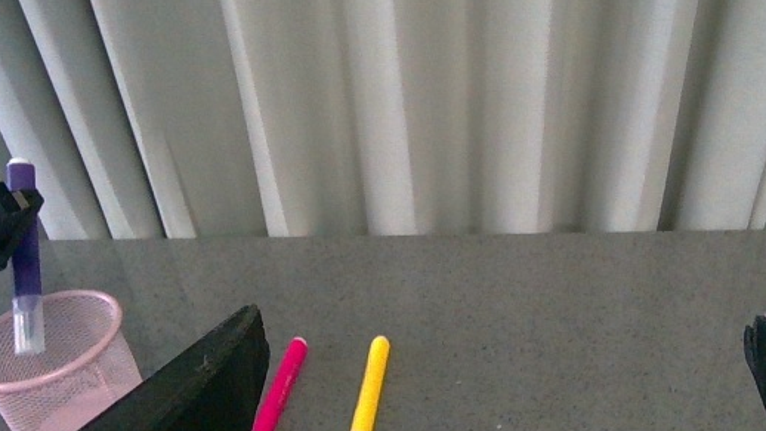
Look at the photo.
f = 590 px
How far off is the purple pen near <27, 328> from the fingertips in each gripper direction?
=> left by 290 mm, then down by 201 mm, then forward by 214 mm
